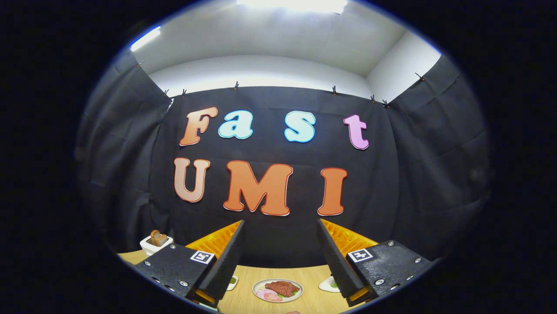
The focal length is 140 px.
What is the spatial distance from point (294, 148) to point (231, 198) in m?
0.472

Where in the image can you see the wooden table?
[246,296]

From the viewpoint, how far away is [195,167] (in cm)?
79.0

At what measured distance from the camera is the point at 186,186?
0.765 metres

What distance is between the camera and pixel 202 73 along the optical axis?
1116 millimetres

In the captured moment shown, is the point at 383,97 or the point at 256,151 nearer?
the point at 256,151

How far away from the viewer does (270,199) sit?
721 mm

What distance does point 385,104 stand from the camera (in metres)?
0.823

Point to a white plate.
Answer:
(277, 290)

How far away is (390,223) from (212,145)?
4.331 ft

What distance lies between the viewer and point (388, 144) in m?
0.768

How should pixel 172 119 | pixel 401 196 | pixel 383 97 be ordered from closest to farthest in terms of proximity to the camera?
pixel 401 196
pixel 172 119
pixel 383 97

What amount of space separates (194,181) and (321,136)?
845 millimetres

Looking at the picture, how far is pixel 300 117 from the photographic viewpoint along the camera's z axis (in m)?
0.838

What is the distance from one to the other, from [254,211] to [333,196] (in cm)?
44.0

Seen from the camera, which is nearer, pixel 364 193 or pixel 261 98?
pixel 364 193

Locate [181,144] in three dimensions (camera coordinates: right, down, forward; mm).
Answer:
(-728, -153, 839)

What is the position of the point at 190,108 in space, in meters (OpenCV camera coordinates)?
(-0.744, -0.503, 0.913)

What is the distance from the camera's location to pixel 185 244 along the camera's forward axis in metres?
0.674
